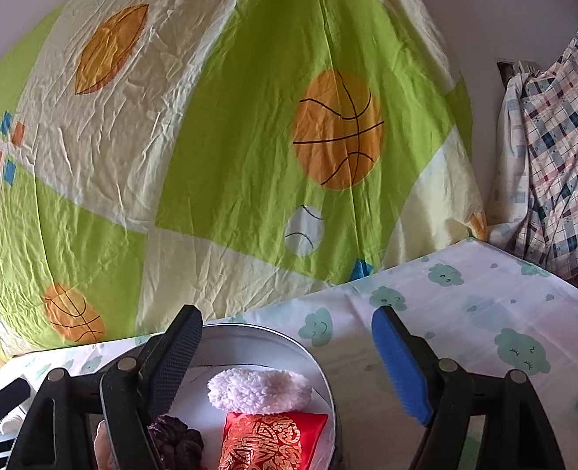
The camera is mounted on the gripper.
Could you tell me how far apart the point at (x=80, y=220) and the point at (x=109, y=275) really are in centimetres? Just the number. 10.0
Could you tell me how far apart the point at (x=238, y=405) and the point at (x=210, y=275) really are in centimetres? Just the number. 25.9
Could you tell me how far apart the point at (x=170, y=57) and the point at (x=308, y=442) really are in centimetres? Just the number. 44.5
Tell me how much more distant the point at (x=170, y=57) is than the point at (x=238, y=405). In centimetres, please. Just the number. 12.5
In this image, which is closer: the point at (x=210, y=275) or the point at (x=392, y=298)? point at (x=392, y=298)
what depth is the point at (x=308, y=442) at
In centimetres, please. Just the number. 14.7
